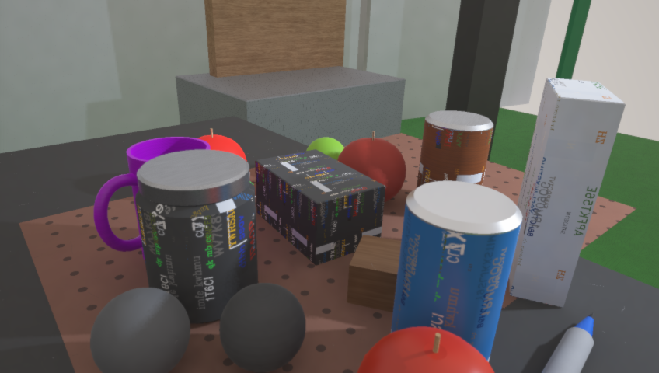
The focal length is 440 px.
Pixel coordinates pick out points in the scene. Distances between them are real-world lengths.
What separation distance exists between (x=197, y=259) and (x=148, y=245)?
3.7 cm

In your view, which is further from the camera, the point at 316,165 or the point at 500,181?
the point at 500,181

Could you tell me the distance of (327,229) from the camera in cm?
39.5

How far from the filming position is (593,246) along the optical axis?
2173mm

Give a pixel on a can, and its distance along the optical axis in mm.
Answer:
[455,147], 463 mm

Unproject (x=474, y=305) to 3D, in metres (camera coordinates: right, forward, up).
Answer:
(0.082, 0.246, -0.067)

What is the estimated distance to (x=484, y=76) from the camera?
261.6 centimetres

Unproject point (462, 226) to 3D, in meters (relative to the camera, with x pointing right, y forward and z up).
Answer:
(0.070, 0.230, -0.021)

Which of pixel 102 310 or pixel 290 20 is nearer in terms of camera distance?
pixel 102 310

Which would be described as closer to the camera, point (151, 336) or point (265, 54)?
point (151, 336)

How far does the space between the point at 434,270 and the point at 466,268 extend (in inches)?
0.68

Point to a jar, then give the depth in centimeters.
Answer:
[198,228], 29.1 centimeters

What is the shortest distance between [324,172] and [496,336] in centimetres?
21.5

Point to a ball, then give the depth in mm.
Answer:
(140, 332), 250 mm

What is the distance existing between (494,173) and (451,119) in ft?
0.656

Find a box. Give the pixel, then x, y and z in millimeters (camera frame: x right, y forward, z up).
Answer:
(562,185), at (173, 325, 1)

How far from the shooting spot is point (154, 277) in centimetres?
31.5

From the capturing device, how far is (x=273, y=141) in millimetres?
745

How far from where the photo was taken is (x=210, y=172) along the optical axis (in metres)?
0.305

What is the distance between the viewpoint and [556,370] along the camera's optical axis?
0.903 ft

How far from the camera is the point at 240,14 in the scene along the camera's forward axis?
1860 mm
